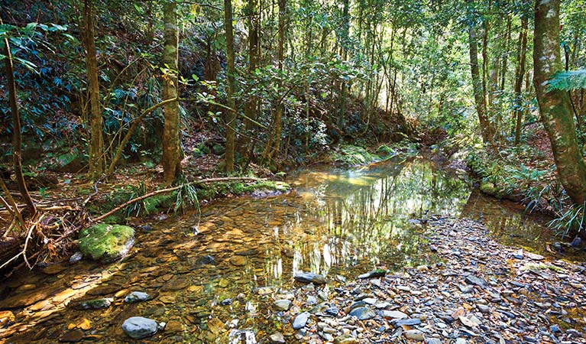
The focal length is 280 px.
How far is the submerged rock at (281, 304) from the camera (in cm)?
336.3
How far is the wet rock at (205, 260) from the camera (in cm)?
452.7
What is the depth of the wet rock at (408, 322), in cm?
293.6
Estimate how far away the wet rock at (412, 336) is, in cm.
276.4
